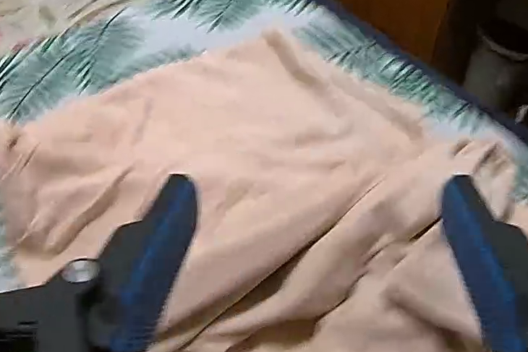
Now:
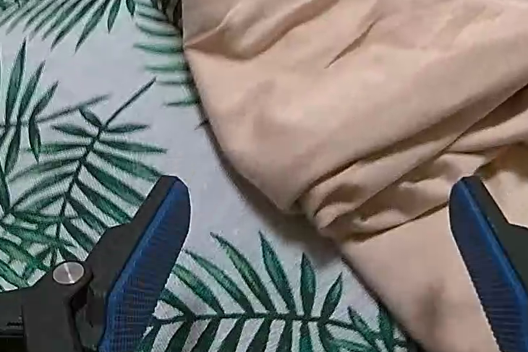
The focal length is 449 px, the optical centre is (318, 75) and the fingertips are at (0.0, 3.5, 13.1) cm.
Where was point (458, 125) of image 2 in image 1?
[204, 318]
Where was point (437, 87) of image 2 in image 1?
[178, 295]
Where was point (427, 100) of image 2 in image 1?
[171, 303]
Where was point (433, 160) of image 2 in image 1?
[184, 348]
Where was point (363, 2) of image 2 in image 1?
[134, 200]
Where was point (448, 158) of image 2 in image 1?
[202, 342]
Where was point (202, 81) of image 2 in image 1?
[26, 275]
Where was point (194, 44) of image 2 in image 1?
[14, 246]
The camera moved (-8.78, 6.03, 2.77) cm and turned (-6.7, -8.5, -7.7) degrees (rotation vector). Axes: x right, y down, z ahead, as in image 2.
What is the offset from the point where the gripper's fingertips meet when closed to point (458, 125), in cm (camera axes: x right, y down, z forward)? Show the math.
In image 1: (204, 318)
Lens distortion: too large to triangulate
Depth ≈ 16.1 cm
Right of the camera ≈ 5.2 cm
Down from the camera ≈ 1.9 cm
Offset = (right, down, depth) - fingertips = (5.2, 1.9, 16.1) - (0.0, 3.5, 13.1) = (5.2, -1.6, 3.0) cm
Would closing now pinch that exact spot? no
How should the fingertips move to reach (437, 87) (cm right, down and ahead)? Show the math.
In image 1: (178, 295)
Lens distortion: too large to triangulate
Depth ≈ 16.1 cm
Right of the camera ≈ 4.4 cm
Down from the camera ≈ 0.5 cm
Offset = (right, down, depth) - fingertips = (4.4, 0.5, 16.1) - (0.0, 3.5, 13.1) = (4.4, -3.0, 3.0) cm
Would closing now pinch that exact spot? no
